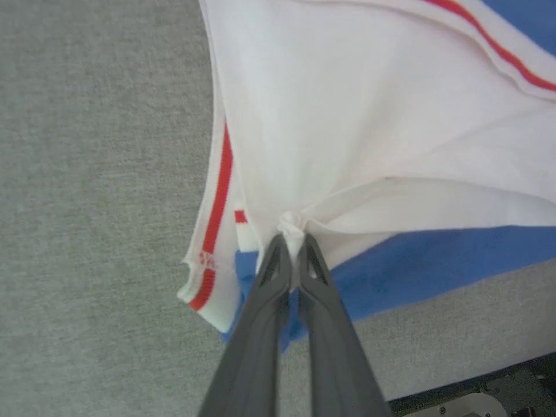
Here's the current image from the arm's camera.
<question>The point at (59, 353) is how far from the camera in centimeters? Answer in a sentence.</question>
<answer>The point at (59, 353) lies at roughly 10.9 cm from the camera.</answer>
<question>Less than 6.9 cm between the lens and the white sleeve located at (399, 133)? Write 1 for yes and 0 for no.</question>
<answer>0</answer>
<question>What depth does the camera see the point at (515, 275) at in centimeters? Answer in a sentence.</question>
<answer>From the viewpoint of this photo, the point at (515, 275) is 12.9 cm away.</answer>
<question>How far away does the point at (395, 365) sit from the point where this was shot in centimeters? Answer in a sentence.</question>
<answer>Looking through the camera, the point at (395, 365) is about 12.6 cm away.</answer>
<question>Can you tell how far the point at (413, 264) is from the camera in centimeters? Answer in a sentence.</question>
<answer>The point at (413, 264) has a depth from the camera of 11.8 cm.</answer>
